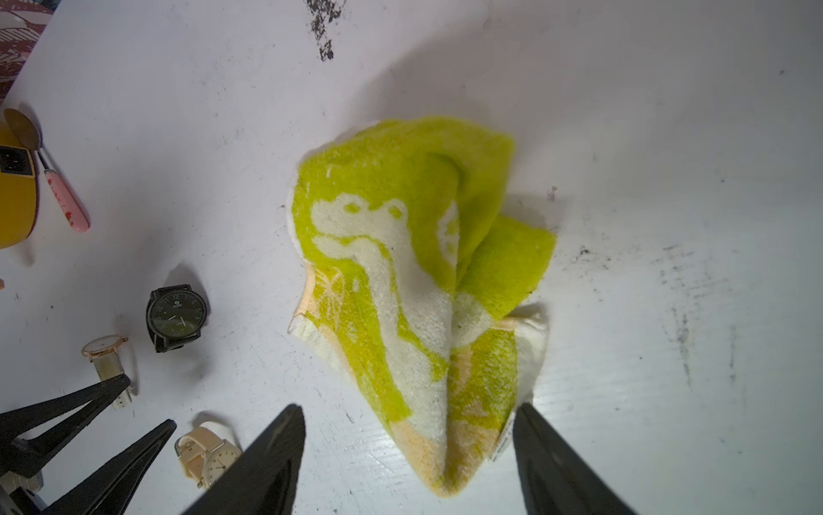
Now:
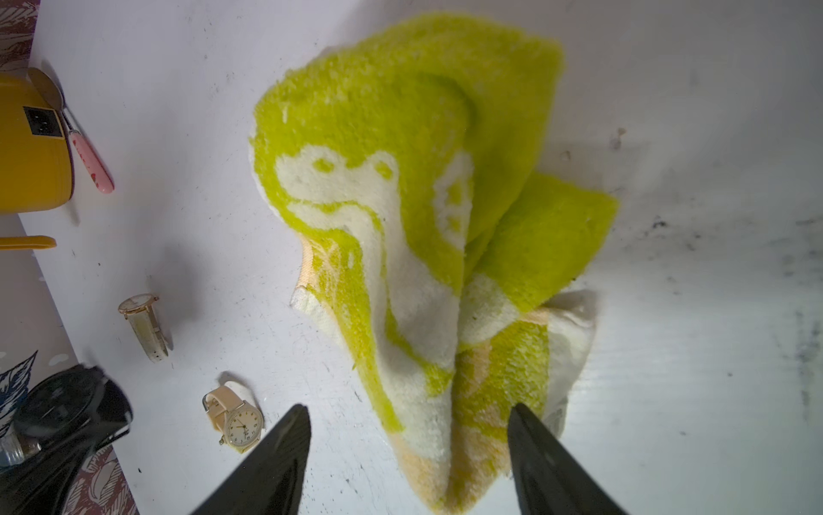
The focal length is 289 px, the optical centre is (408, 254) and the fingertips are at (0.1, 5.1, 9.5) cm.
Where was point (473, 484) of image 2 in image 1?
[464, 466]
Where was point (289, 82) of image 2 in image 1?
[335, 151]
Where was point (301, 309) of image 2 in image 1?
[298, 335]
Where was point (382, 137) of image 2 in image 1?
[397, 189]
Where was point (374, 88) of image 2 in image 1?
[399, 159]
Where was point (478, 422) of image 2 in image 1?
[465, 415]
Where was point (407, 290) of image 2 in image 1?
[417, 296]
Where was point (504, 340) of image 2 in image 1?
[482, 345]
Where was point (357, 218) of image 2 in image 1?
[366, 249]
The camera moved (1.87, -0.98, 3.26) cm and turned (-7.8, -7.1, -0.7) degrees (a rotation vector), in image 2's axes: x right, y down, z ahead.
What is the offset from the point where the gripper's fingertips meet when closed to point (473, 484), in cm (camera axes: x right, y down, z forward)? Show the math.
Same point in image 1: (464, 466)
Lens distortion: small
With the camera's turn undone = (464, 466) rotated by (7.8, 7.1, 0.7) degrees = (494, 417)
Parallax in y = 417 − 484 = -67 px
Pixels from centre = 417 − 254 = 163 px
Depth = (focal length × move down − pixels from centre × move ahead) ÷ parallax = (289 × (-0.98) − 163 × 3.26) ÷ (-67) = (-283.22 − 531.38) ÷ (-67) = -814.6 ÷ (-67) = 12.2 cm
Right of the camera ≈ 2.7 cm
Down from the camera ≈ 9.1 cm
From the fingertips = (right, down, depth) − fingertips = (2.7, 9.1, 12.2) − (0.1, 5.1, 9.5) = (2.6, 4.0, 2.7) cm
Is that point where the fingertips would close? no
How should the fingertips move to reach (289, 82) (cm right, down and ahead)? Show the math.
Same point in image 1: (335, 151)
Lens distortion: small
With the camera's turn undone = (335, 151) rotated by (7.8, 7.1, 0.7) degrees = (371, 106)
Parallax in x = 371 − 289 = 82 px
Pixels from centre = 371 − 408 = -37 px
Depth = (focal length × move right − pixels from centre × move ahead) ÷ parallax = (289 × 1.87 − (-37) × 3.26) ÷ 82 = (540.43 − (-120.62)) ÷ 82 = 661.05 ÷ 82 = 8.1 cm
Right of the camera ≈ -3.3 cm
Down from the camera ≈ -4.5 cm
From the fingertips = (right, down, depth) − fingertips = (-3.3, -4.5, 8.1) − (0.1, 5.1, 9.5) = (-3.4, -9.6, -1.4) cm
Is that point where the fingertips would close? no
